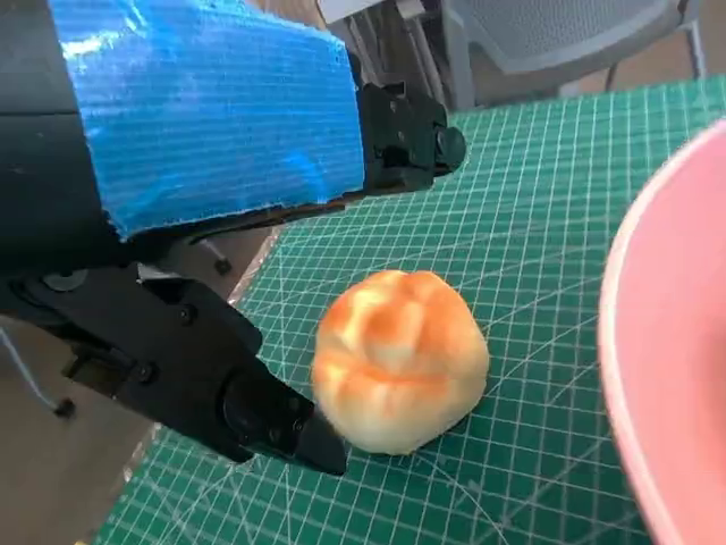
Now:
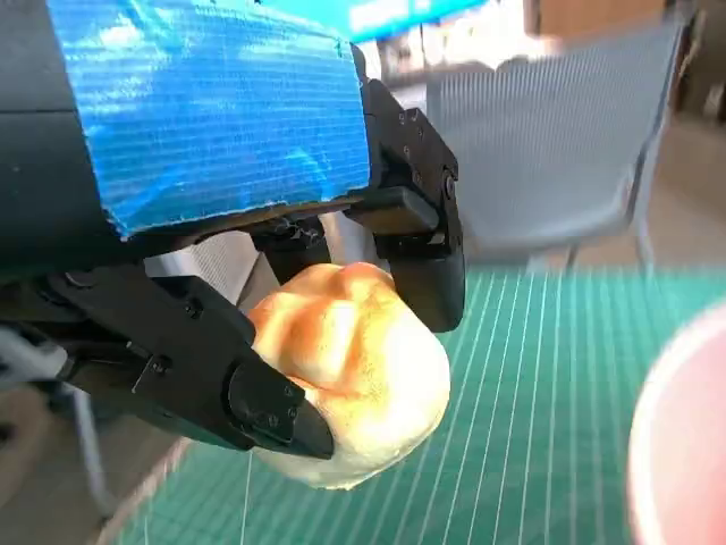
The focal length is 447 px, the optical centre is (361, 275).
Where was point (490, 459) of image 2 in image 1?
[522, 291]
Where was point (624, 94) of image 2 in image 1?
out of view
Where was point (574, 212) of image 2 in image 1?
[618, 13]
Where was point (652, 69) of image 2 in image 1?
out of view
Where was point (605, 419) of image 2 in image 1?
hidden
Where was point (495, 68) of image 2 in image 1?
out of view
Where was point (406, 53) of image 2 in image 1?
out of view
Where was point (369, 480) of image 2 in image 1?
hidden
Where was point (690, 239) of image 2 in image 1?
out of view
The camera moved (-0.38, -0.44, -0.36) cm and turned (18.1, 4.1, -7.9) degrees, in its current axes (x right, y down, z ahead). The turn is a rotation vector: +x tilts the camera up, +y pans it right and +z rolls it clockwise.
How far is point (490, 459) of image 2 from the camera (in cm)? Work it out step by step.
In image 1: (522, 291)
Lens distortion: small
Without the rotation = (522, 291) rotated by (-18.1, -4.1, 7.9) degrees = (483, 458)
Disparity in x = 483 − 490 = -7 px, too small to triangulate
Depth by eye ≈ 21.4 cm
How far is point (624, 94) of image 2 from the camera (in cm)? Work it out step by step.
In image 1: out of view, so can't triangulate
Depth by eye ≈ 76.3 cm
